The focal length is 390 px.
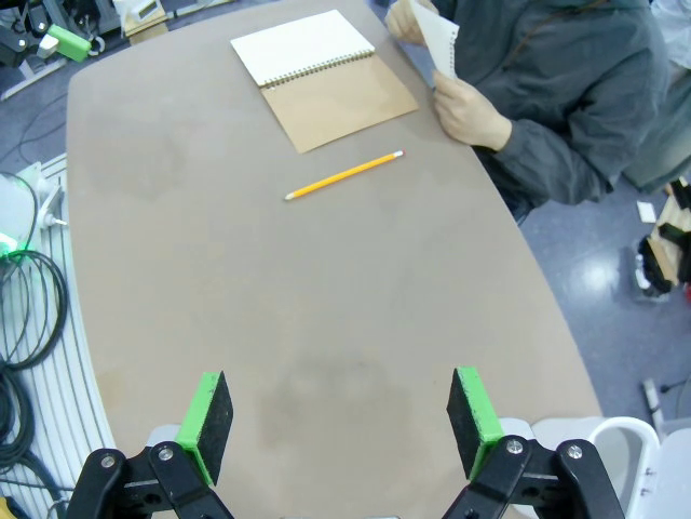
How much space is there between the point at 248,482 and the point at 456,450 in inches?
9.47

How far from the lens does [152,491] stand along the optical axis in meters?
0.081

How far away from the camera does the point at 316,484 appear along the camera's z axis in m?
0.390

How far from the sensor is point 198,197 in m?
0.490

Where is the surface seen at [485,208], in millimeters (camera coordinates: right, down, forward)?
(194, -85, 516)

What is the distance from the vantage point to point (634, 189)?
166.9 cm

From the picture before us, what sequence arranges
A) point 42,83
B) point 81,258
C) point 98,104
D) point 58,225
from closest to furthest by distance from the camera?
point 81,258 → point 98,104 → point 58,225 → point 42,83

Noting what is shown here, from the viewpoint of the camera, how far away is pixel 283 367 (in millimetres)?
431

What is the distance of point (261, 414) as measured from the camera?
16.22 inches

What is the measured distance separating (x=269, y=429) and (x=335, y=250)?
22.6cm

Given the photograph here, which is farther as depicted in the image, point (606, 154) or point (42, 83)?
point (42, 83)

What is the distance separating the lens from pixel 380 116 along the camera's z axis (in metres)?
0.550

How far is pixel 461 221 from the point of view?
506mm

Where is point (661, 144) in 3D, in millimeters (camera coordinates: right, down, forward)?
(1499, -592, 1353)

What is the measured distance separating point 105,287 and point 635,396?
1889mm

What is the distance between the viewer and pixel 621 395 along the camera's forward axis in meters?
1.320

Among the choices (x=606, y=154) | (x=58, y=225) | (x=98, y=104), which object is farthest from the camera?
(x=58, y=225)

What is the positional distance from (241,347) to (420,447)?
236 mm

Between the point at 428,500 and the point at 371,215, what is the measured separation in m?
0.356

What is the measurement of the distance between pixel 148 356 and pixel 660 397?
198.5cm

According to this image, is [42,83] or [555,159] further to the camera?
[42,83]

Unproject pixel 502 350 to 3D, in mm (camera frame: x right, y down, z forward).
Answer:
(195, 101, 453)

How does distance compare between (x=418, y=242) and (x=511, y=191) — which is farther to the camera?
(x=511, y=191)
